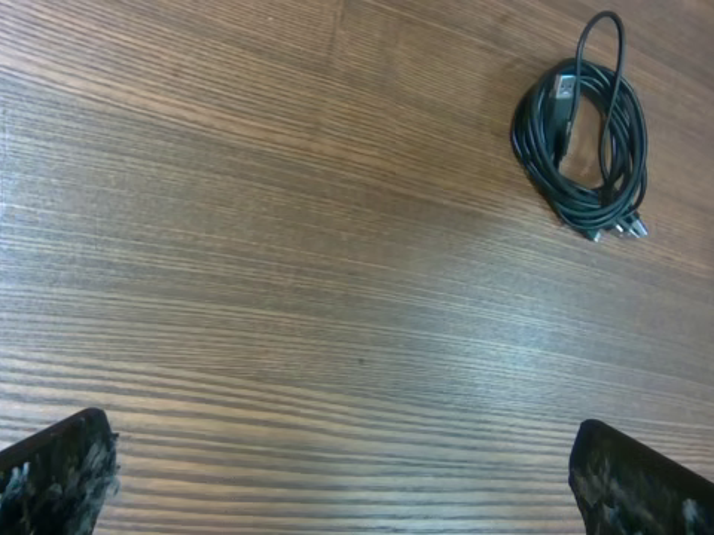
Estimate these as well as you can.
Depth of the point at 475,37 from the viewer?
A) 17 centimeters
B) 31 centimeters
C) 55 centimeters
B)
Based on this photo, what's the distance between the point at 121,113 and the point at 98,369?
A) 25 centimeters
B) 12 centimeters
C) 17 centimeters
B)
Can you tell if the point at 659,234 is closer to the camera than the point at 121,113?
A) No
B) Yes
A)
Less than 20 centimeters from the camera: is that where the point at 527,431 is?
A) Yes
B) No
B)
